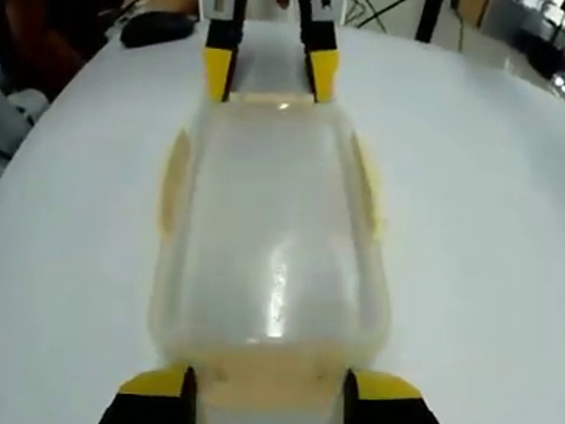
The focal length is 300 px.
Along the viewing direction, how far away is point (196, 163)? Reply in plain English. Roughly 18.4cm from the viewpoint.
how far past point (154, 398) is point (19, 151), depth-wise
Reply in plain English. I'd say 12.3cm.
Please estimate how far point (516, 239) lies from point (154, 398). Reply in plain English. Estimated: 22.8cm.
Measured from the camera, is point (516, 239) farther than point (213, 388)? Yes
